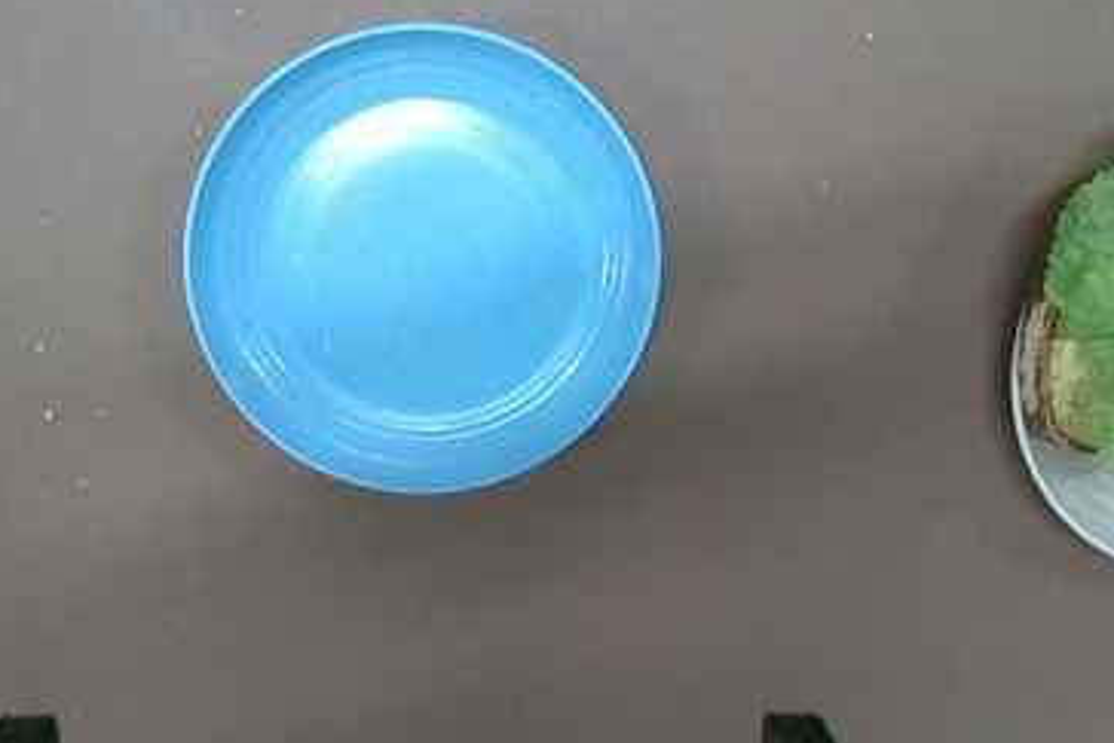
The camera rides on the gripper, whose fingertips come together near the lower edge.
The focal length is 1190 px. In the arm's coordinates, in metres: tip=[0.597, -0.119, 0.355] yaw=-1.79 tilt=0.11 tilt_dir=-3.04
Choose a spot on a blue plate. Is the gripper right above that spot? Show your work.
Blue plate: at (426, 252)
Spot straight below the gripper: (438, 281)
Offset right in the picture: about -0.005 m
Offset up in the picture: about 0.012 m
Picture right, in the arm's axes = (cos(yaw), sin(yaw)) = (cos(-1.79), sin(-1.79)) = (-0.217, -0.976)
Picture up, in the arm's axes = (-sin(yaw), cos(yaw)) = (0.976, -0.217)
Move = offset right * picture right + offset up * picture up = -0.005 * (-0.217, -0.976) + 0.012 * (0.976, -0.217) = (0.013, 0.002) m
Target = tip + move = (0.597, -0.119) + (0.013, 0.002) = (0.610, -0.117) m
Length of the move = sqrt(0.013^2 + 0.002^2) = 0.013 m
Lined up (within 0.02 m)? 0.013 < 0.02, so yes
